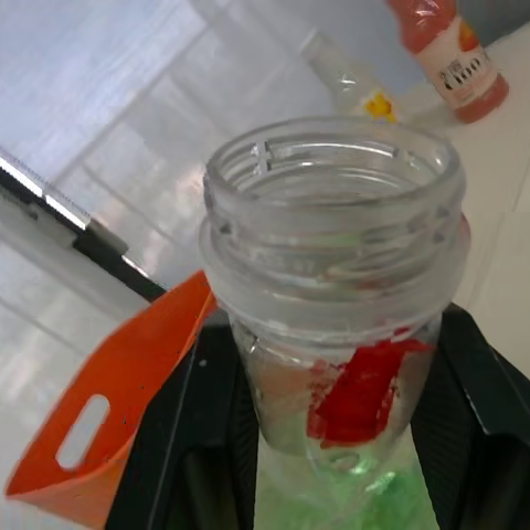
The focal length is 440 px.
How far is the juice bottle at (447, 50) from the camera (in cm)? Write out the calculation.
Real span ≈ 6.0 cm
Endpoints: (422, 66), (473, 34)
Span in pixels = √((473 − 422)² + (66 − 34)²) = 60 px
Depth = focal length × real span / span in pixels = 440 × 6.0 / 60 = 44.0 cm
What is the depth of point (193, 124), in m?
0.791
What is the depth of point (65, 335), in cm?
65.4
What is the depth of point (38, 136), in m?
0.670
